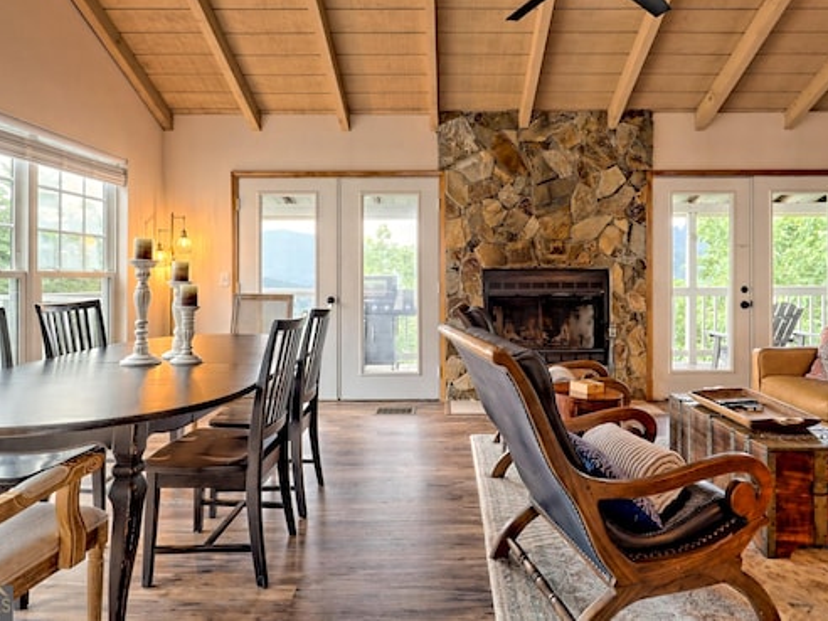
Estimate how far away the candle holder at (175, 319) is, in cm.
267.6
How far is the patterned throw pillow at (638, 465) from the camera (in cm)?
195.3
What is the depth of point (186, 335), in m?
2.639
